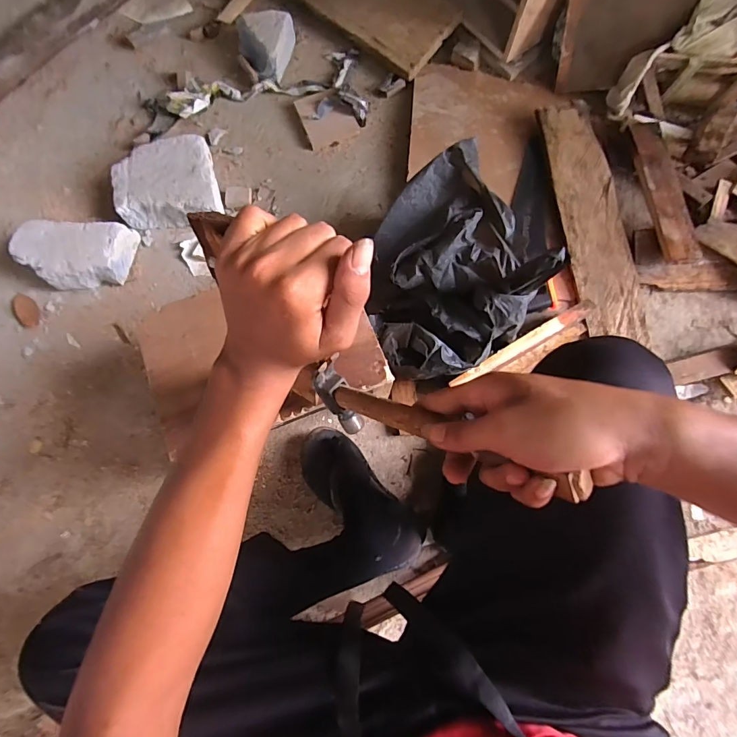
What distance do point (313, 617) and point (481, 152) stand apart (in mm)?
982

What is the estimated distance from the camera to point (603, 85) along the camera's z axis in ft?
3.026

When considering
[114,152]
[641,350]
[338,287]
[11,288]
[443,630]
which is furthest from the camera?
[114,152]

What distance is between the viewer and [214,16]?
990 millimetres

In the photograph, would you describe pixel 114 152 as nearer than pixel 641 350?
No

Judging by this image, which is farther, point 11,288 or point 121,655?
point 11,288

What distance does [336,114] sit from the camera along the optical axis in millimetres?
909

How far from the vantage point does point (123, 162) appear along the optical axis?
84.7 centimetres

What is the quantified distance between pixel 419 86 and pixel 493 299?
615mm

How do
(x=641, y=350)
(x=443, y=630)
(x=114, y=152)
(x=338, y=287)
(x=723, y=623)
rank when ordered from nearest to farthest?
(x=338, y=287) < (x=641, y=350) < (x=443, y=630) < (x=723, y=623) < (x=114, y=152)

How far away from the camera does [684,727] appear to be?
0.704m

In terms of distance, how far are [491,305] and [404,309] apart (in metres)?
0.149

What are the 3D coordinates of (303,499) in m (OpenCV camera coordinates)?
(-0.119, 0.242, 0.743)

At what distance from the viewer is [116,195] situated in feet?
2.705

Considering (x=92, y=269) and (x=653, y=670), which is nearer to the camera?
(x=653, y=670)

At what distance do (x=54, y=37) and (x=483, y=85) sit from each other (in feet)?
3.354

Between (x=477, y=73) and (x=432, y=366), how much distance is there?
79.3cm

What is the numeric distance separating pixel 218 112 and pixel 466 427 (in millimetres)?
1007

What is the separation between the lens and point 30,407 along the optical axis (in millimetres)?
771

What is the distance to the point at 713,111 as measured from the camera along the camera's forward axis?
0.908m

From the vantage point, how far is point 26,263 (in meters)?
0.781

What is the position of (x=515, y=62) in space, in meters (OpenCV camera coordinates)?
(0.336, -0.697, 0.954)

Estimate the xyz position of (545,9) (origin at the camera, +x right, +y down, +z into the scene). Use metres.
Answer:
(0.373, -0.754, 0.882)
